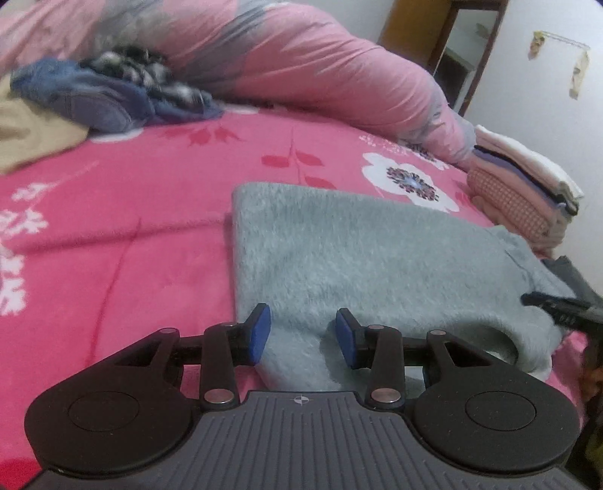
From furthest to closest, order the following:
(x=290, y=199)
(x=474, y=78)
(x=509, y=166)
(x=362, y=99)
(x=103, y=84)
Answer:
(x=474, y=78), (x=362, y=99), (x=509, y=166), (x=103, y=84), (x=290, y=199)

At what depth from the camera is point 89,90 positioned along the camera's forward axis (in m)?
0.247

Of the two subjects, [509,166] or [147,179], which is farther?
[509,166]

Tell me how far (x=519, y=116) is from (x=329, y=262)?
2.026m

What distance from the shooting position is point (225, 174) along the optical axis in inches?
12.45

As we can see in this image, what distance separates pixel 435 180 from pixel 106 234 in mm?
692

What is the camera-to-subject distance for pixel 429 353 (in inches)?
3.16

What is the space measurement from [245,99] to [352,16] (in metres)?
2.208

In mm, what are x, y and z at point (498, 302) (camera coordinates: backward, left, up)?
(-234, -200, -55)

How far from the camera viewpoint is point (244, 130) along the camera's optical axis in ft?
1.548

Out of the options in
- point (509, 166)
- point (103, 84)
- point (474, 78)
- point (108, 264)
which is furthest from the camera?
point (474, 78)

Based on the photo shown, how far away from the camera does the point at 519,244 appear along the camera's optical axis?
0.356m

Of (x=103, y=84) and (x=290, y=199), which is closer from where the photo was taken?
(x=290, y=199)

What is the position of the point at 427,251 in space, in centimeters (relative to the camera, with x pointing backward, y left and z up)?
(-26.1, -12.3, -0.3)

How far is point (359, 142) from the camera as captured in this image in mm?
630

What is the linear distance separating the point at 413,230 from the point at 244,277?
189 mm

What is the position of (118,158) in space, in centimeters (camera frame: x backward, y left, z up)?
(-27.2, 22.0, 10.7)

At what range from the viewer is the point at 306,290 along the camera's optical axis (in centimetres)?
17.4

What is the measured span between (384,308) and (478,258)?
17.6 centimetres

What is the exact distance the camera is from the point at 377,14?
1858 mm

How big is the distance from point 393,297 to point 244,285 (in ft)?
0.351

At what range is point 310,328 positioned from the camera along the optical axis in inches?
6.05

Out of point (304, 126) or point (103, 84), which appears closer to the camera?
point (103, 84)
